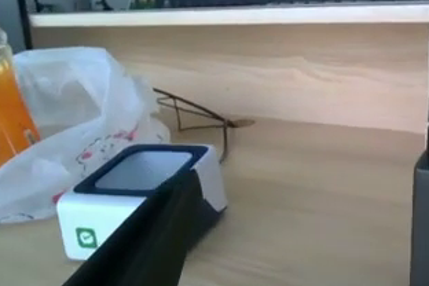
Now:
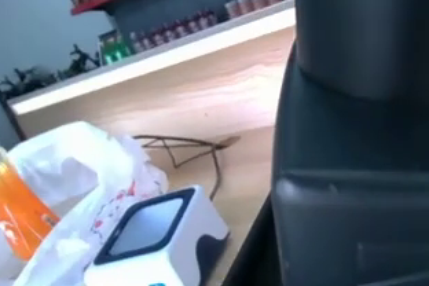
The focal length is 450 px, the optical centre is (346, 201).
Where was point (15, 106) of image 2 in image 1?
[37, 18]
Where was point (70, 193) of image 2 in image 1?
[61, 120]
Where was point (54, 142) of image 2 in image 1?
[66, 60]
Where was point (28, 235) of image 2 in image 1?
[2, 145]
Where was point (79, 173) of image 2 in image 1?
[78, 102]
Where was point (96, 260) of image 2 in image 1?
[77, 189]
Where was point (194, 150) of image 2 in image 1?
[204, 120]
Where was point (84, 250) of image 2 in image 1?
[62, 177]
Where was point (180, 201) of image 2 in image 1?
[188, 156]
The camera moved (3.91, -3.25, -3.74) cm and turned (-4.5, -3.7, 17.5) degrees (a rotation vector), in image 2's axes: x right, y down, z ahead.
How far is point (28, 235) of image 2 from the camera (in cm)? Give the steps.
Same point in image 1: (2, 145)
Lens distortion: small
Without the rotation = (2, 145) rotated by (4.5, 3.7, -17.5) degrees = (38, 211)
Shift in y = 211 - 235 = -24 px
Pixels from centre = 211 - 201 = 10 px
Depth = (focal length * move down - pixels from centre * move ahead) / shift = (450 * (-3.25) - 10 * (-3.74)) / (-24) = (-1462.5 - (-37.4)) / (-24) = -1425.1 / (-24) = 59.4 cm
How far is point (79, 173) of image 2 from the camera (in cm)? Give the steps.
Same point in image 1: (78, 102)
Lens distortion: small
Without the rotation = (78, 102) rotated by (4.5, 3.7, -17.5) degrees = (91, 149)
Shift in y = 149 - 173 = -24 px
Pixels from centre = 149 - 201 = -52 px
Depth = (focal length * move down - pixels from centre * move ahead) / shift = (450 * (-3.25) - (-52) * (-3.74)) / (-24) = (-1462.5 - 194.48) / (-24) = -1656.98 / (-24) = 69.0 cm
